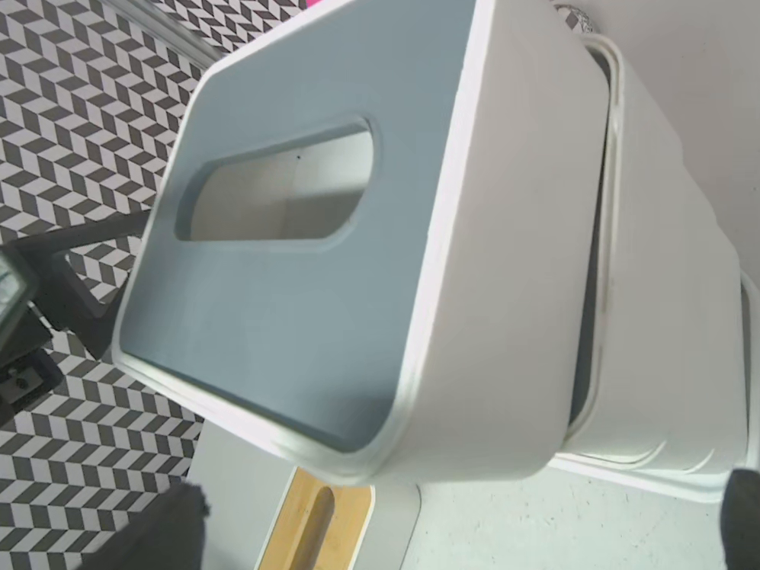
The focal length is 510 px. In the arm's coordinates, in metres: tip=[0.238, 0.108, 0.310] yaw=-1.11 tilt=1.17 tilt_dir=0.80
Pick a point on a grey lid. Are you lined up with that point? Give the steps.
Grey lid: pixel (272, 320)
Where the gripper would land if lowered vertically: (446, 509)
Gap right in the picture ≈ -0.040 m
Gap up in the picture ≈ 0.039 m
Picture right, in the arm's axes = (cos(yaw), sin(yaw)) = (cos(-1.11), sin(-1.11)) = (0.445, -0.896)
Picture up, in the arm's axes = (-sin(yaw), cos(yaw)) = (0.896, 0.445)
Move = gap right * picture right + gap up * picture up = -0.040 * (0.445, -0.896) + 0.039 * (0.896, 0.445) = (0.017, 0.053) m
New position = tip + move = (0.238, 0.108) + (0.017, 0.053) = (0.255, 0.161) m
Length of the move = sqrt(0.017^2 + 0.053^2) = 0.056 m
Lined up (within 0.02 m)? 0.056 >= 0.02, so no
